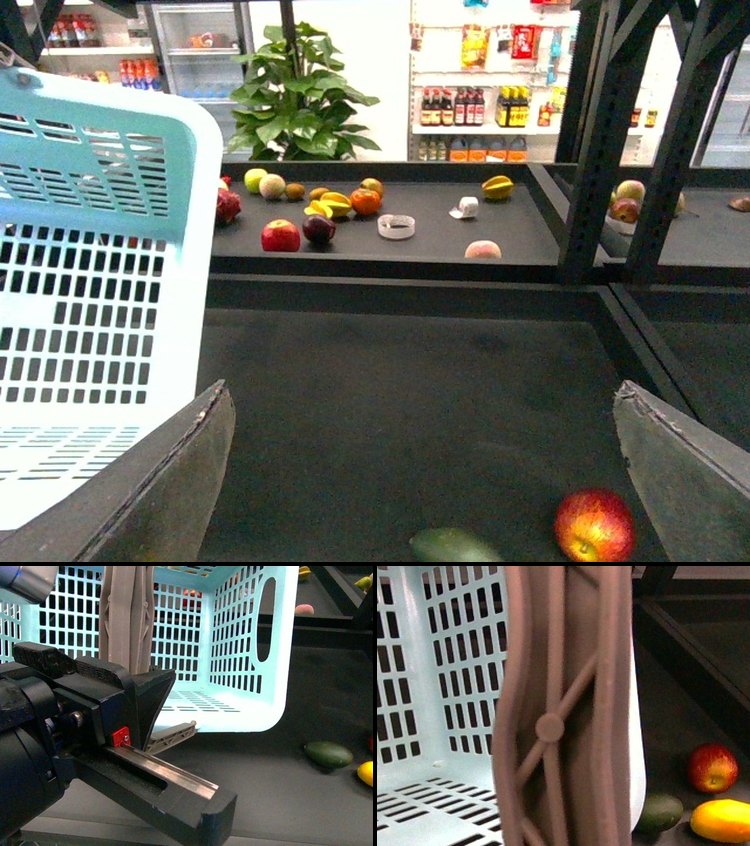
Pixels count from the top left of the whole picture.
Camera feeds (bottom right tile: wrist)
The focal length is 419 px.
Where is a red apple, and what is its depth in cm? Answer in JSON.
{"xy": [713, 768], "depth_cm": 67.9}
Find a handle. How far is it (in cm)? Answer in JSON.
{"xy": [562, 774], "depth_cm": 7.1}
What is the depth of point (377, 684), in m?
0.346
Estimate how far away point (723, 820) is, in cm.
61.2
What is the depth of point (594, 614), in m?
0.067
